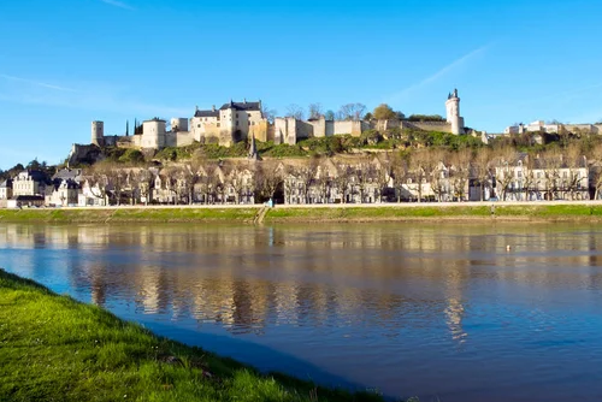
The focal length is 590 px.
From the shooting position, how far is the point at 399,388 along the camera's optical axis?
9801mm

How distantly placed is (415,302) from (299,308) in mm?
3420

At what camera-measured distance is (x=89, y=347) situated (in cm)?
879

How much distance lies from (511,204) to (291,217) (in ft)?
77.9

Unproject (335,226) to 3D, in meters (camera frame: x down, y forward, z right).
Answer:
(2.51, 57.30, 3.33)

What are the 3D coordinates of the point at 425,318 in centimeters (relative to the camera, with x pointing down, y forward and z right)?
(297, 1494, 315)

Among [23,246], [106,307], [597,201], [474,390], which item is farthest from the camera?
[597,201]

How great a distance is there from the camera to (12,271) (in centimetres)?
2547

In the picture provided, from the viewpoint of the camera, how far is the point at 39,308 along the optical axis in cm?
1162

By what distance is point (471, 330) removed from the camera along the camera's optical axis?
13700 mm

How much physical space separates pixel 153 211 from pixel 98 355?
67.9m

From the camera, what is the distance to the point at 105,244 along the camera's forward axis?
1578 inches

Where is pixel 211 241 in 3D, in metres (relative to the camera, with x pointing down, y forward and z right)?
(2.84, 41.81, -6.30)

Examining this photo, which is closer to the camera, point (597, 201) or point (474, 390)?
point (474, 390)

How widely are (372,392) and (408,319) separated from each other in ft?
19.7

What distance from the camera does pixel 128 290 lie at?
20261 mm

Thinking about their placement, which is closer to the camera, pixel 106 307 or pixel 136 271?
pixel 106 307

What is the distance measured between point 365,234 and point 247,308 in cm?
3054

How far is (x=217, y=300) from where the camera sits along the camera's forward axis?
18068 mm

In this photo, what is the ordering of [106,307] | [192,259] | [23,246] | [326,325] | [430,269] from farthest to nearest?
[23,246], [192,259], [430,269], [106,307], [326,325]

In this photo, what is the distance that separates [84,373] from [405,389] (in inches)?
200

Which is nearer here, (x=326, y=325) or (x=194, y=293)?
(x=326, y=325)

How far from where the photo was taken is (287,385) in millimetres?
8782
